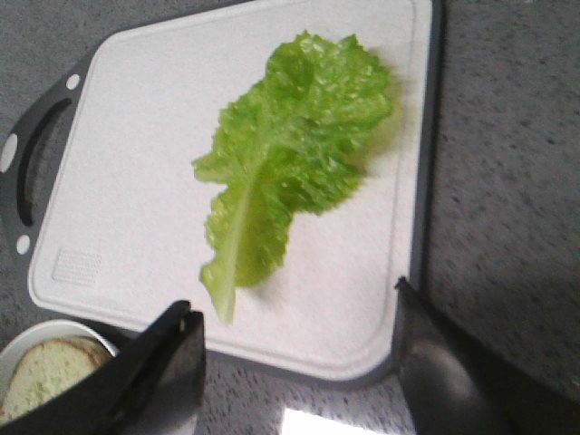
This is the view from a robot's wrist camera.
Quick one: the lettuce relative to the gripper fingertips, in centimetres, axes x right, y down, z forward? (-0.2, -6.8, 12.5)
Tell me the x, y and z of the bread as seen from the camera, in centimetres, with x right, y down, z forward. (-14.1, 9.6, 27.7)
